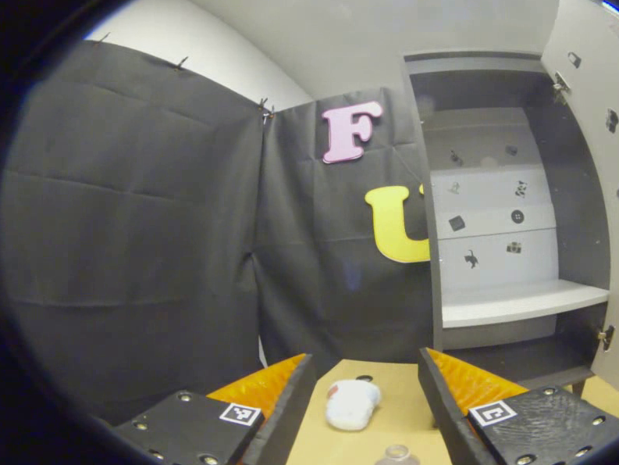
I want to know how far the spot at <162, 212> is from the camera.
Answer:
0.827 m
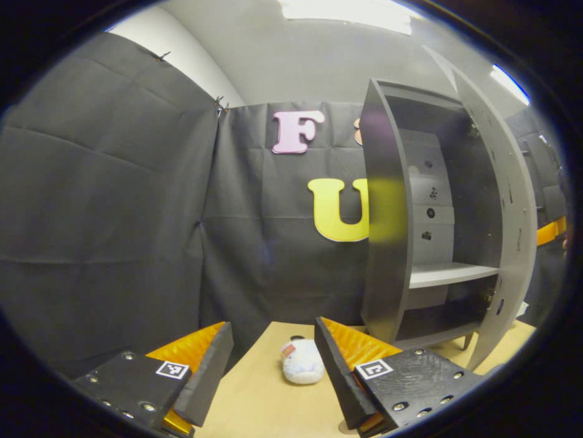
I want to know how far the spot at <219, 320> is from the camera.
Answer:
0.929 m
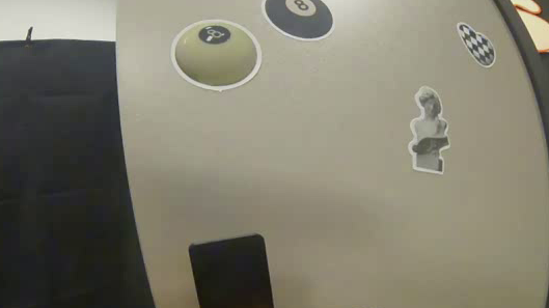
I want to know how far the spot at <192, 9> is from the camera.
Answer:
0.168 m
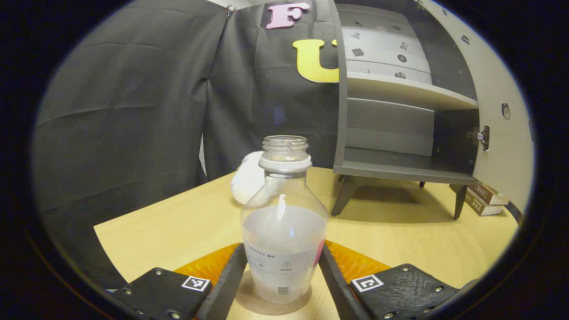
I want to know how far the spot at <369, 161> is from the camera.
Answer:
0.385 m
